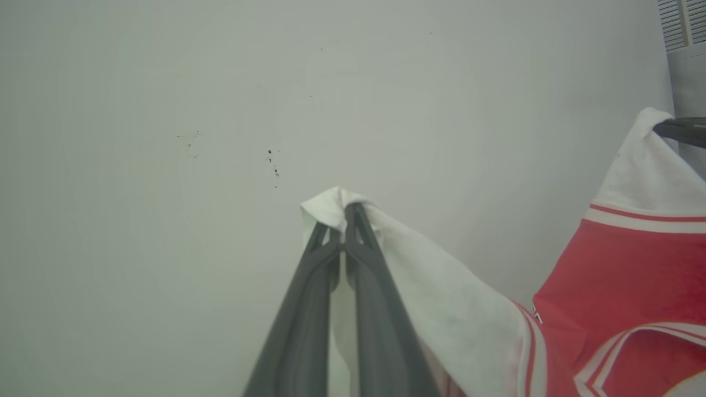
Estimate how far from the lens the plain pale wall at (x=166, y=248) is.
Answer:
32.7 centimetres
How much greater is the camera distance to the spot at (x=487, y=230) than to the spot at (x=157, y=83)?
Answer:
13.3 centimetres
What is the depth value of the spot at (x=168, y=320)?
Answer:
32.5 centimetres
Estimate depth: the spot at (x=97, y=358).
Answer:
30.2 centimetres
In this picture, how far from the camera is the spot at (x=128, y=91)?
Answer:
31.7 centimetres
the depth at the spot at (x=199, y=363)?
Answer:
33.3 centimetres
